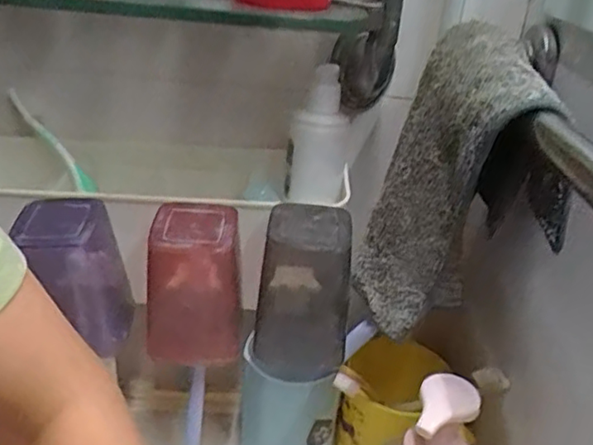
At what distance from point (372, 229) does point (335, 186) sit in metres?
0.05

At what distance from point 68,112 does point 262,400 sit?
0.28 m

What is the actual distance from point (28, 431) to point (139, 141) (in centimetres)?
27.0

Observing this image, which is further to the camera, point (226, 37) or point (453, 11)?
point (226, 37)

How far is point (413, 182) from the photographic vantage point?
39.8cm

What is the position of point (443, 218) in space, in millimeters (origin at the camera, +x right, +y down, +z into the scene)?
(88, -2, 374)

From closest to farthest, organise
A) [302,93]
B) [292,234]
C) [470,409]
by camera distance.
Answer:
[470,409]
[292,234]
[302,93]

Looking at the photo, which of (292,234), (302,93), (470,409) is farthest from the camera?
(302,93)

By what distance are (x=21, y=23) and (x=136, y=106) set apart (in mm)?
110

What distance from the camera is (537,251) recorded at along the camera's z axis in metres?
0.39

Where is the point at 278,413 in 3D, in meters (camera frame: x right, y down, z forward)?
(-0.014, 0.149, 0.481)

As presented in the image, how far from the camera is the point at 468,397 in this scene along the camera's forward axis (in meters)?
0.37

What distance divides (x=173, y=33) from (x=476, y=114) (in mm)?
264

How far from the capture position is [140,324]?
1.547 ft

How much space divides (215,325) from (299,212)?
0.320 ft

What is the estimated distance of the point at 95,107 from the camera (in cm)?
49.2

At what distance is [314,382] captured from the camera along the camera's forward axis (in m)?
0.45

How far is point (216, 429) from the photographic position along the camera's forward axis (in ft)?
1.85

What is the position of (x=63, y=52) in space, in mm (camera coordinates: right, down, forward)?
(-185, -135, 489)

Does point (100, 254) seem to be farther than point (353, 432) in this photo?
No

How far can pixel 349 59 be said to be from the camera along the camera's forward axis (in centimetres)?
43.2

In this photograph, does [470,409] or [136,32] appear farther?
[136,32]

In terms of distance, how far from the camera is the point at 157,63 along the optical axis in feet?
1.61
